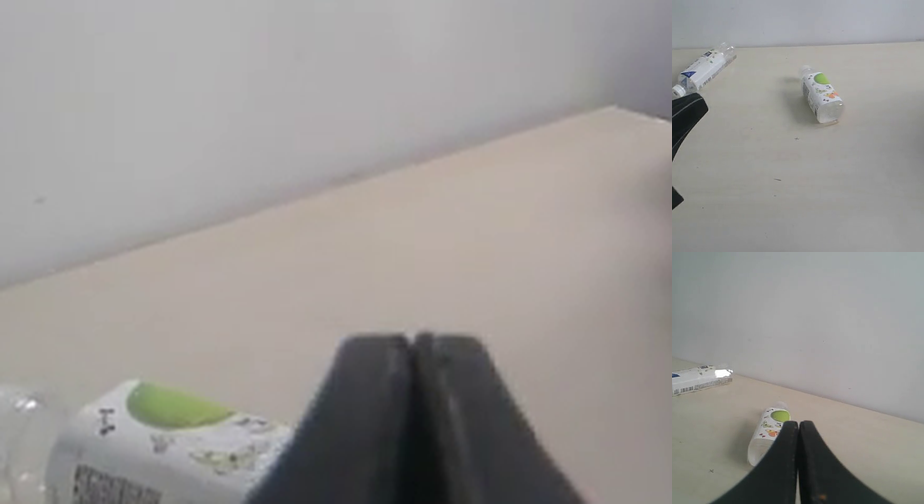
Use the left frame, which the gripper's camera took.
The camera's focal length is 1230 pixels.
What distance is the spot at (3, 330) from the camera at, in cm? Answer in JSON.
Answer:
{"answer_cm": 67.7}
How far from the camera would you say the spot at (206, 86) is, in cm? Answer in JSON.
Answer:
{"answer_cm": 77.7}
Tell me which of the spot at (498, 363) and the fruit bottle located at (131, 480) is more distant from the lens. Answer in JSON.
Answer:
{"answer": "spot at (498, 363)"}
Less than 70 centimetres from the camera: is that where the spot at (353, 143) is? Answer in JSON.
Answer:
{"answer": false}
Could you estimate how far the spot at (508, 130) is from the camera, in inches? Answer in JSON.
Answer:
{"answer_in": 40.4}
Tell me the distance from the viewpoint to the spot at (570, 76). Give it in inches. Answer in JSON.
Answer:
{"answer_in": 42.0}
